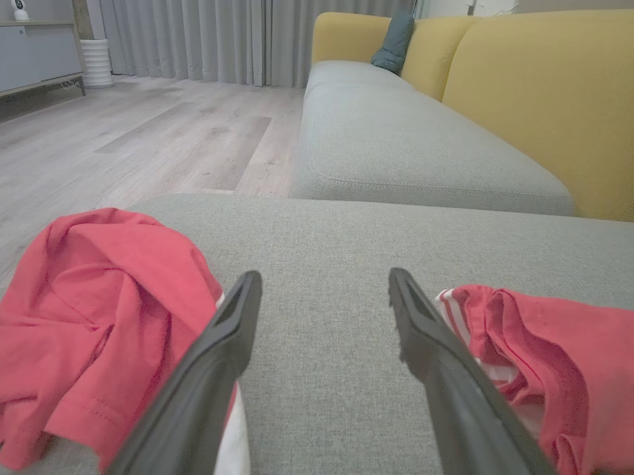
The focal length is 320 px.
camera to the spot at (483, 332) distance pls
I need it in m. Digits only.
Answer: 0.19
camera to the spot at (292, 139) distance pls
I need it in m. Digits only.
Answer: 1.93
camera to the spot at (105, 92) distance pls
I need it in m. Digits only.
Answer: 2.67
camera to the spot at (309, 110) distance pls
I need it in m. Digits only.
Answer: 1.11
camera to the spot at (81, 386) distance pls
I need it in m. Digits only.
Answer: 0.14
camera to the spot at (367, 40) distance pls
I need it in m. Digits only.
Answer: 2.44
